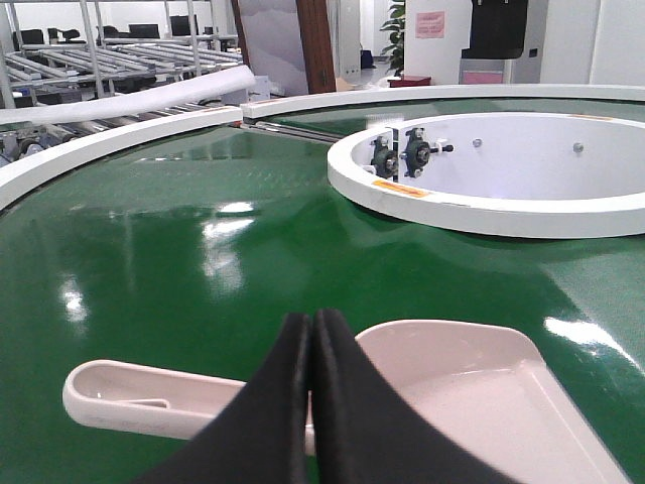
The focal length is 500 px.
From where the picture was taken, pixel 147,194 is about 79 cm away.
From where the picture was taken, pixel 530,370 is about 35 cm away.
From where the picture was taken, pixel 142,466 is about 30 cm away.
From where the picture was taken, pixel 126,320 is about 45 cm away.
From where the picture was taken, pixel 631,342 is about 38 cm away.
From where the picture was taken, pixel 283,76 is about 211 cm away.
